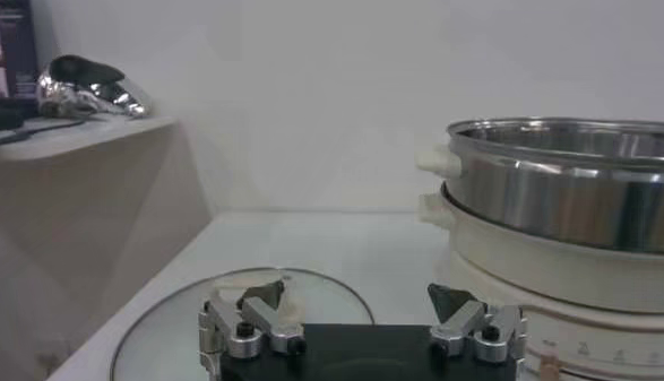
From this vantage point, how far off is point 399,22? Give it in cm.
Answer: 66.2
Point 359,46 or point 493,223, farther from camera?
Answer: point 359,46
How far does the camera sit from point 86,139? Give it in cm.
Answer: 50.9
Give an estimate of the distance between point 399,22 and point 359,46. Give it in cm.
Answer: 8.3
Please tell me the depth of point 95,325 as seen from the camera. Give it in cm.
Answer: 92.8
